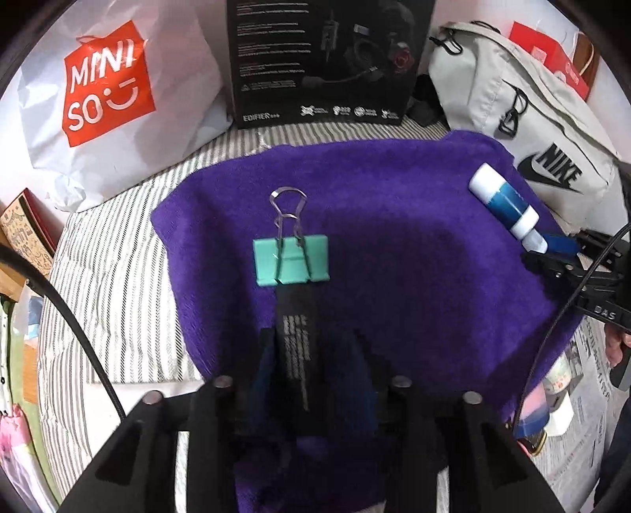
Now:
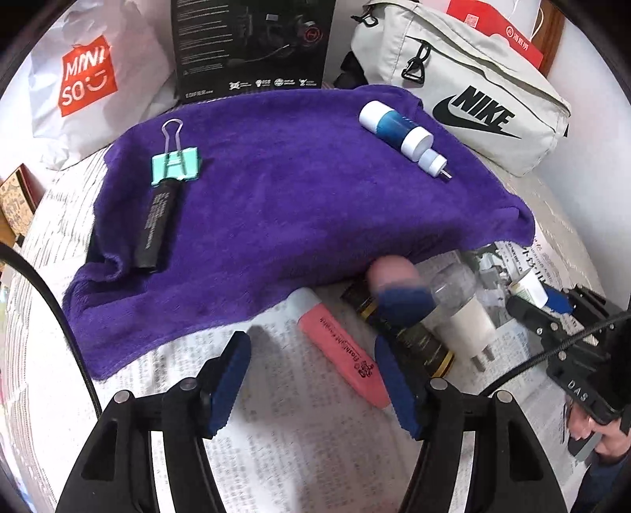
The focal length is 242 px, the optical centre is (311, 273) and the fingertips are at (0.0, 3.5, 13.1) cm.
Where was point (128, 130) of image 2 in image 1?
[184, 176]
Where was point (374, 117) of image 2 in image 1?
[488, 187]
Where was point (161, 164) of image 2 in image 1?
[269, 255]
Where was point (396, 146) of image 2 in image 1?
[507, 224]
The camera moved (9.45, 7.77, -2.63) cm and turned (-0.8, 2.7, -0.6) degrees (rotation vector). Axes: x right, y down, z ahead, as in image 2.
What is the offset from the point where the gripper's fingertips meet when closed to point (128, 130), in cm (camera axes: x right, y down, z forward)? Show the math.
Same point in image 1: (184, 176)
Lens distortion: too large to triangulate
Depth by eye ≈ 15.7 cm
Right of the camera ≈ -18.4 cm
Down from the camera ≈ -14.4 cm
Offset = (right, down, depth) − fingertips = (-18.4, -14.4, 15.7) − (0.0, 3.5, 13.1) = (-18.4, -17.9, 2.6) cm
Between the fingers? no
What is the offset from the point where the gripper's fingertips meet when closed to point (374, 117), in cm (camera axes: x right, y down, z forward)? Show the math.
Same point in image 1: (488, 187)
Lens distortion: too large to triangulate
Depth by eye ≈ 20.2 cm
Right of the camera ≈ 6.3 cm
Down from the camera ≈ -15.8 cm
Offset = (right, down, depth) − fingertips = (6.3, -15.8, 20.2) − (0.0, 3.5, 13.1) = (6.3, -19.3, 7.1) cm
Between the fingers? no
